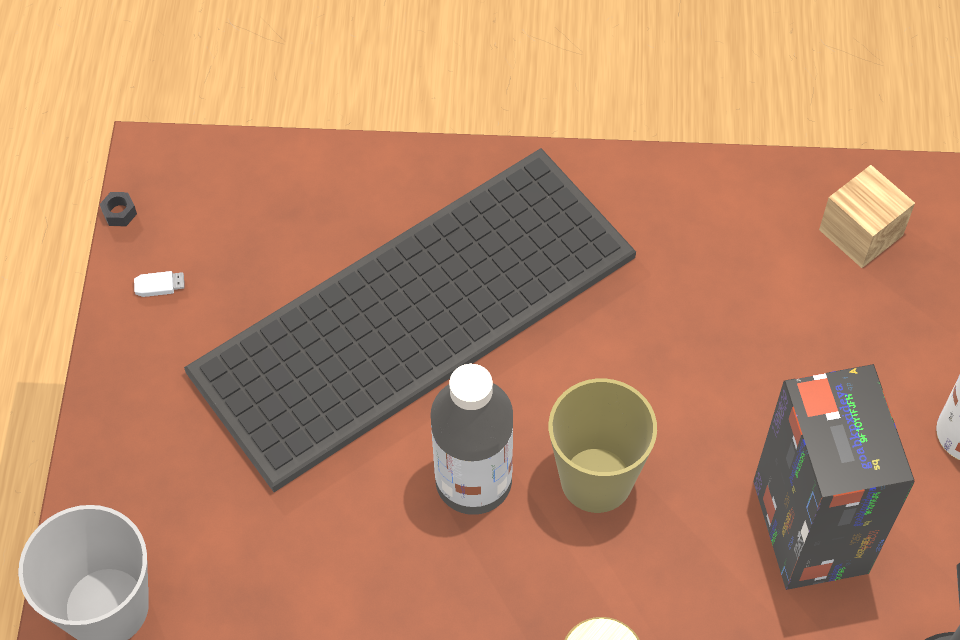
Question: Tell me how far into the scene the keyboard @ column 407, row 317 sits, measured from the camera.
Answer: 1.43 m or so.

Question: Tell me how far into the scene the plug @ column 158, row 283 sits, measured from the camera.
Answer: 1.46 m or so.

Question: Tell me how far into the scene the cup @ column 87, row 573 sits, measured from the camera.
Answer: 1.33 m or so.

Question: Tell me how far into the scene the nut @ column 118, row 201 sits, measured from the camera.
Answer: 1.50 m or so.

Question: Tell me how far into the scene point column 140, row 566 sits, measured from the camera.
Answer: 1.29 m or so.

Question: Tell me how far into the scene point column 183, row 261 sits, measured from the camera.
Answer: 1.48 m or so.

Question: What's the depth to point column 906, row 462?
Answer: Approximately 1.19 m.

